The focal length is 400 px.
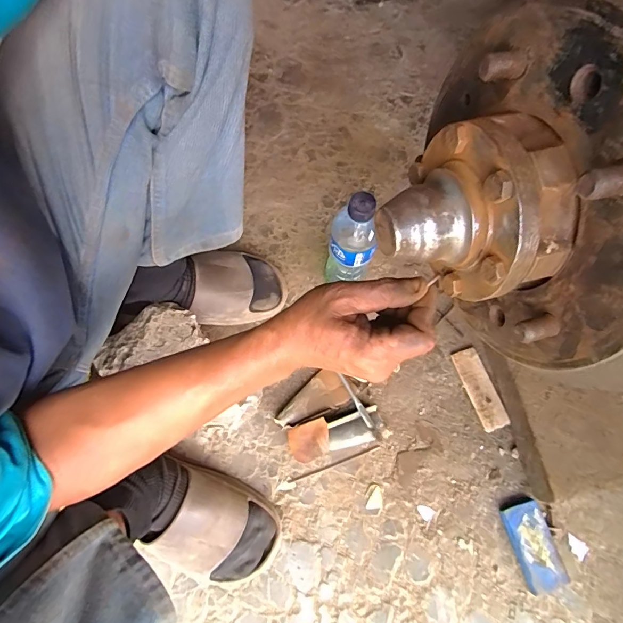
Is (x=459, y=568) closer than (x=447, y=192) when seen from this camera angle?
No

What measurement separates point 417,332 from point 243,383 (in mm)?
144

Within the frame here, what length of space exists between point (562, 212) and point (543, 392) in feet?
1.43

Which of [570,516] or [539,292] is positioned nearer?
[539,292]

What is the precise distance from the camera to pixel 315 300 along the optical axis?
31.0 centimetres

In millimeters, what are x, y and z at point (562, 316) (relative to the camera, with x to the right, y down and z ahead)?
(152, 3, 243)

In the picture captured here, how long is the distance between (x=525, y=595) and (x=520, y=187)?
1.898ft

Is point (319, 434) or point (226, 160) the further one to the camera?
point (319, 434)

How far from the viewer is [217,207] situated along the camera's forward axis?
477 mm

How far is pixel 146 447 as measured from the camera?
31.6 cm

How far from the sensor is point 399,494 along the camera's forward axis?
0.58m

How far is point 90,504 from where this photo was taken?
0.41 meters

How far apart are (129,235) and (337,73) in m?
0.65

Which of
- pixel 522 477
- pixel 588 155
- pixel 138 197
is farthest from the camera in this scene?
pixel 522 477

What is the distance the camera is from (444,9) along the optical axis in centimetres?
91.5

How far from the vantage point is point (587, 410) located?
56.7 centimetres

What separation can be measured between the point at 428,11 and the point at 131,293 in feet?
2.97

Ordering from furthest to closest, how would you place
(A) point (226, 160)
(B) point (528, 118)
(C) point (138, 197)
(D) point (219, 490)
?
(D) point (219, 490), (A) point (226, 160), (C) point (138, 197), (B) point (528, 118)

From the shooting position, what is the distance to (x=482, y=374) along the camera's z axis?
63.8cm

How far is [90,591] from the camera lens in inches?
13.27

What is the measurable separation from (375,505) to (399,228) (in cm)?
46.9

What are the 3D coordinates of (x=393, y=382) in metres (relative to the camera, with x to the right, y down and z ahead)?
(0.131, 0.113, 0.640)

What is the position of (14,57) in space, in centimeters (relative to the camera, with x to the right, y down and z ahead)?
(-21.7, -18.5, 29.1)
